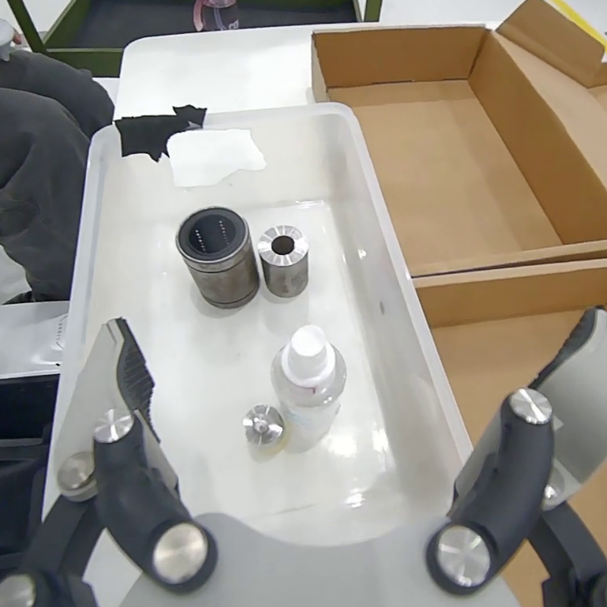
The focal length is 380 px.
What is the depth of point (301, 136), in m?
0.31
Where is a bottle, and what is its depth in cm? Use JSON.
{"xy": [309, 387], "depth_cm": 18.0}
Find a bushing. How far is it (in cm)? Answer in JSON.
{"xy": [283, 260], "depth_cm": 28.4}
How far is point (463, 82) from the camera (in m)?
0.48
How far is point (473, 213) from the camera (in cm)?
37.8
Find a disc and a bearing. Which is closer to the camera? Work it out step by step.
Disc: pixel (264, 426), depth ≈ 22.6 cm
Bearing: pixel (216, 257), depth ≈ 25.9 cm
Compare the depths: 22.6 < 25.9
Closer to the camera: disc
